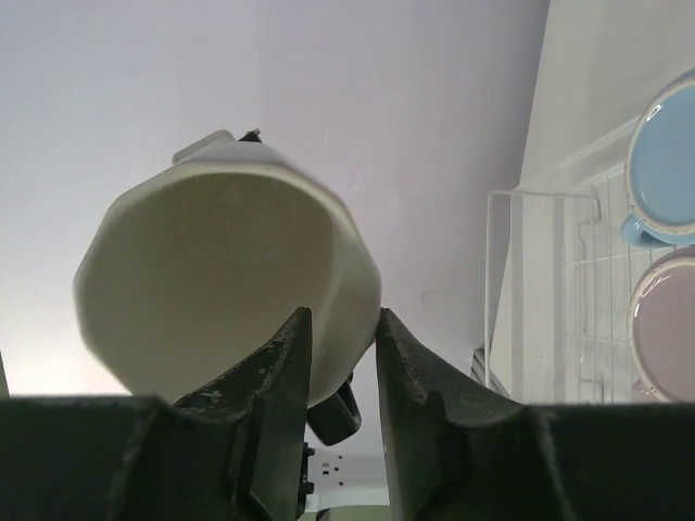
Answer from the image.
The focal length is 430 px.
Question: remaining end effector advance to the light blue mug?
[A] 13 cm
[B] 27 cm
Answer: [A] 13 cm

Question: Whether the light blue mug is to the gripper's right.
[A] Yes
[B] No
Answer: [A] Yes

